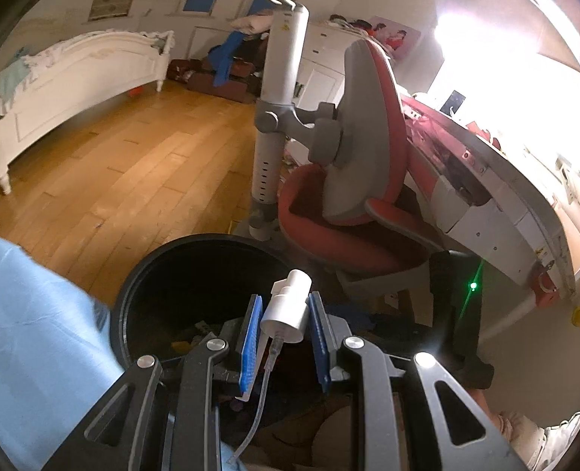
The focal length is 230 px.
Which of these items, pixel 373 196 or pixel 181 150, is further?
pixel 181 150

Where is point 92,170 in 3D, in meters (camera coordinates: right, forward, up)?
(-1.033, 0.850, 0.355)

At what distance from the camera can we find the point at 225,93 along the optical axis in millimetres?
2066

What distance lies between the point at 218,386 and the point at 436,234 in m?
0.414

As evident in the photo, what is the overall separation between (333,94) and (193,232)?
1607mm

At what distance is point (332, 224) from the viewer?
1.666 ft

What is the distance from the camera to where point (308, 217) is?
0.528m

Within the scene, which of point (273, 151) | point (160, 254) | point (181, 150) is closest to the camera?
point (160, 254)

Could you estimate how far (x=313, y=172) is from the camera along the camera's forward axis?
0.636 meters

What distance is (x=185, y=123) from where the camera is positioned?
1.471 meters

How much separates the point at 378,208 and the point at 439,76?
91.0 cm

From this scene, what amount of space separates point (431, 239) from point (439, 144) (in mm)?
160

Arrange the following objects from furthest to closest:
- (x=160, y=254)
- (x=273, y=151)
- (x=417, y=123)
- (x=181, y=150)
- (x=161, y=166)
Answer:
(x=181, y=150) → (x=161, y=166) → (x=273, y=151) → (x=417, y=123) → (x=160, y=254)

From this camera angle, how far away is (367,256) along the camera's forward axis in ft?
1.553

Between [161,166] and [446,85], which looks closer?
[446,85]

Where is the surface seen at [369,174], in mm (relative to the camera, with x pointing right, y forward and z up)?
(143, 387, 109)

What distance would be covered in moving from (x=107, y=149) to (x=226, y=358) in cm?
151.6

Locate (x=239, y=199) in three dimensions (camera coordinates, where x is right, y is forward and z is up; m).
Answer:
(-0.244, 1.103, 0.175)

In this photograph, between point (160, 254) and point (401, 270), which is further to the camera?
point (401, 270)

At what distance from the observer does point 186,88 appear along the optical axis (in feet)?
6.763

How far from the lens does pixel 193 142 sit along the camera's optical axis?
51.97 inches

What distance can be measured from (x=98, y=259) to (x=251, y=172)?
0.936 metres

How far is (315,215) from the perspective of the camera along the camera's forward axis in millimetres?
529
